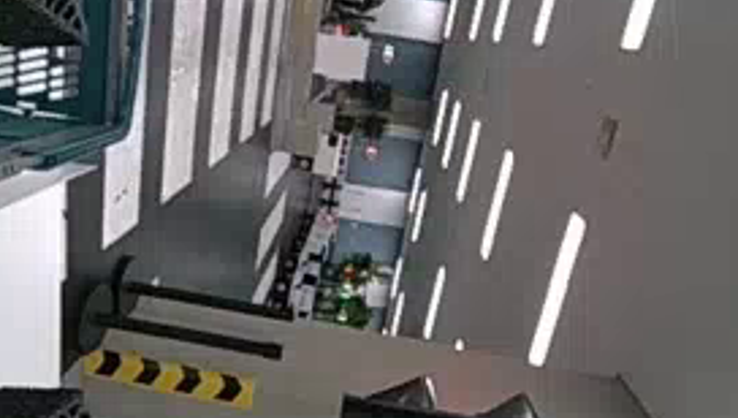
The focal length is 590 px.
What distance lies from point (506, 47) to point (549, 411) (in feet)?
20.13

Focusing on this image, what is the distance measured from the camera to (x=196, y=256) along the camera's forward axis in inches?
168.34

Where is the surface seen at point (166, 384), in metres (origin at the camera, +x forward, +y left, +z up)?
(2.564, 0.913, -0.793)

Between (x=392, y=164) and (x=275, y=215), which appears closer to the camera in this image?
(x=275, y=215)

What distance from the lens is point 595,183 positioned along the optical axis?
4242mm

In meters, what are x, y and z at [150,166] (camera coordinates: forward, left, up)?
(3.029, 1.162, 0.224)

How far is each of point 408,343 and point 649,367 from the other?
1212 millimetres

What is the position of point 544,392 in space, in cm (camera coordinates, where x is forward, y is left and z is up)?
(306.3, -87.5, -92.9)

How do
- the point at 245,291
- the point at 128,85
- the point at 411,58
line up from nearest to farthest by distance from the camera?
the point at 128,85, the point at 245,291, the point at 411,58

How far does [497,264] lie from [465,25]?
753.5 cm

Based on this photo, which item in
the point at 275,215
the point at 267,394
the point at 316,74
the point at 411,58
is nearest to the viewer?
the point at 267,394

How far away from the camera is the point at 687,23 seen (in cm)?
342.0

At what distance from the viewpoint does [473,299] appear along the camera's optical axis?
7.10 metres

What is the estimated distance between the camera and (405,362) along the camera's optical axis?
3118 millimetres

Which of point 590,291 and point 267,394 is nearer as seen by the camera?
point 267,394

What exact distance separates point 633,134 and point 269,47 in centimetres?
343.4

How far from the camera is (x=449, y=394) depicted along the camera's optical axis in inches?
113.96

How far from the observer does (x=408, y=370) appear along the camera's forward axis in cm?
304.5

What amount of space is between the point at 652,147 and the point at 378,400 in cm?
244.5

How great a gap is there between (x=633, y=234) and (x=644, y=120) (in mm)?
700

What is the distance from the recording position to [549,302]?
4.59 metres

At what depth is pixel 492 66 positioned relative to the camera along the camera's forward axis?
8812 millimetres

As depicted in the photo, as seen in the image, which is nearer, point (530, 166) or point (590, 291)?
point (590, 291)
